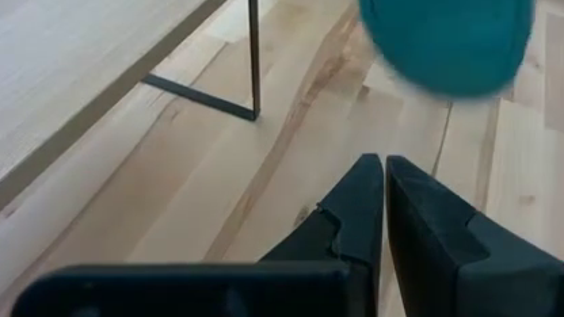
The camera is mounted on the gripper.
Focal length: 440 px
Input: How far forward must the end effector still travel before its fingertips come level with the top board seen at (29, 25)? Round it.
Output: 11 cm ahead.
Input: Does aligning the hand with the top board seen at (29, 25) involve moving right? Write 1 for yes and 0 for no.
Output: 0
